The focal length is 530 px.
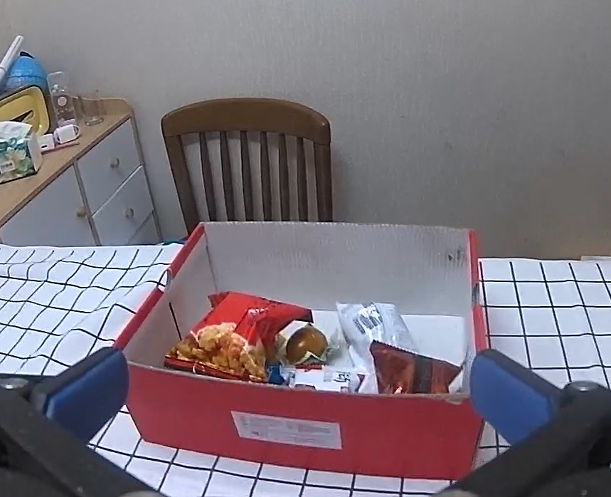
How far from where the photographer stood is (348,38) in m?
1.130

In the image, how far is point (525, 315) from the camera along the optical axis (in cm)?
52.6

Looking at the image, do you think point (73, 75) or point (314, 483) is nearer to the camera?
point (314, 483)

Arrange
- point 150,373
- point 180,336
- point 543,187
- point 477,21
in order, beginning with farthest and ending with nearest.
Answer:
1. point 543,187
2. point 477,21
3. point 180,336
4. point 150,373

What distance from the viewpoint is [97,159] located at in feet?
3.674

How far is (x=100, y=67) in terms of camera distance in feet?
4.042

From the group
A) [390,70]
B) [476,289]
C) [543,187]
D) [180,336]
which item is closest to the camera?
[476,289]

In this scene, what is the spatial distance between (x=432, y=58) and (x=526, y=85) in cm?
23.5

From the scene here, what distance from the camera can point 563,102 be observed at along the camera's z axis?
1127 millimetres

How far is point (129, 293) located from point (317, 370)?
276 mm

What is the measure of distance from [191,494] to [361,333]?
0.213 meters

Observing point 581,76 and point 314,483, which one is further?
point 581,76

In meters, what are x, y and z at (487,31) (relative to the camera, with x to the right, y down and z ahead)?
(0.412, -0.485, 1.073)

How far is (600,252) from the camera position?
1323 millimetres

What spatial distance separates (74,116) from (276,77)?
514 mm

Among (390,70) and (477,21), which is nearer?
(477,21)

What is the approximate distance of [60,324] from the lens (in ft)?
1.926

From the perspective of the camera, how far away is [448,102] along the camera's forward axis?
46.34 inches

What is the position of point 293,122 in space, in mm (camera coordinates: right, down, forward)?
(-27, -278, 1152)

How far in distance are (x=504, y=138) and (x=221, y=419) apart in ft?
3.483

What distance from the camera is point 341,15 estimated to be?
1.103m

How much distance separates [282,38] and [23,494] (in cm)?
120.9

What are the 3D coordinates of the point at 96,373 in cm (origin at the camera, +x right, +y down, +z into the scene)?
(-4.7, 2.8, 11.0)
